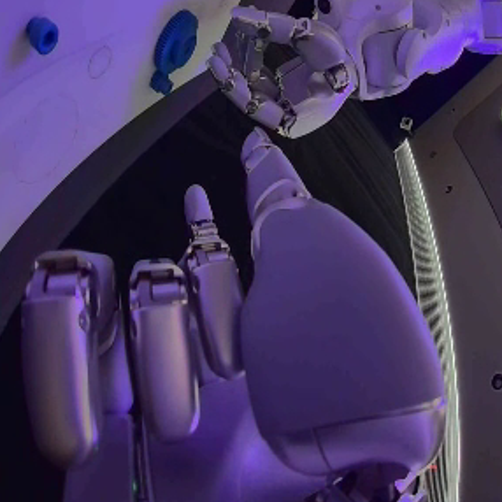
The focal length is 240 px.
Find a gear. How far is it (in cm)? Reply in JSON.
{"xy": [174, 46], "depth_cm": 20.5}
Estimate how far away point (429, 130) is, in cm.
217.4
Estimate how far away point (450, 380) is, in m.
1.02
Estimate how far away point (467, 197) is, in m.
1.47
